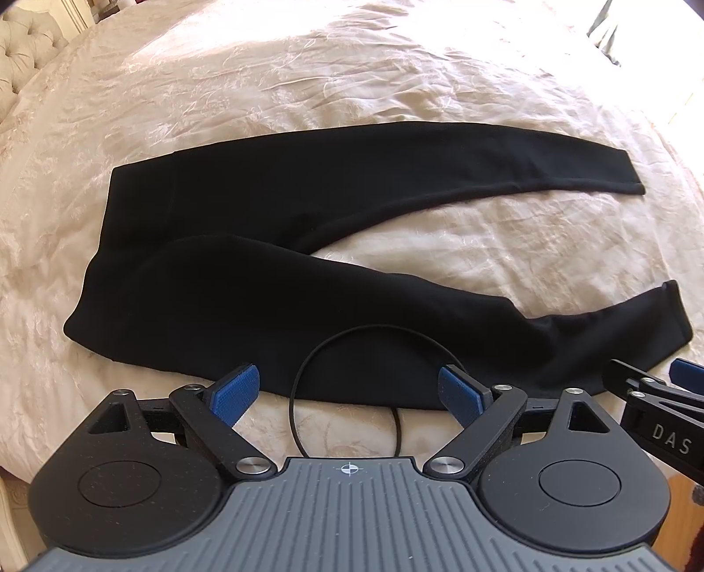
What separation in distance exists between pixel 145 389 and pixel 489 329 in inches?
14.99

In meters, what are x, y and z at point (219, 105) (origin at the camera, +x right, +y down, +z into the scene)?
(-0.219, -0.318, 0.455)

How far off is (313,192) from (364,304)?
15.8 cm

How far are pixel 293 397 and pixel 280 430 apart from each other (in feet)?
0.118

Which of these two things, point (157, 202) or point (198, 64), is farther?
point (198, 64)

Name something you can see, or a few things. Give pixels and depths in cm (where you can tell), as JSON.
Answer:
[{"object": "tufted headboard", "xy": [22, 53]}, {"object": "cream bedspread", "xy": [308, 88], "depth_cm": 45.1}, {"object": "thin black cable", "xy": [291, 402]}]

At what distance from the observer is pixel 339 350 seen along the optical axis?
316mm

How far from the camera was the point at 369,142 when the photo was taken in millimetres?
407

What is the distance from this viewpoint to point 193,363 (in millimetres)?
312

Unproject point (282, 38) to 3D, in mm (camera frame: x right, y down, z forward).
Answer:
(-142, -542, 528)

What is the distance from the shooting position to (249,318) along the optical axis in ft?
1.083

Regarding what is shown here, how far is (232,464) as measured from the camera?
6.1cm

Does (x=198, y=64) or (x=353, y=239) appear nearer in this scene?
(x=353, y=239)

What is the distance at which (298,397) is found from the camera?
299mm

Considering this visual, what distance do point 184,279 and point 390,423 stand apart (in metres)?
0.275

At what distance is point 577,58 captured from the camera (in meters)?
0.517

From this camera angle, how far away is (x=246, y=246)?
346mm

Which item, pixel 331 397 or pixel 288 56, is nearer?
pixel 331 397
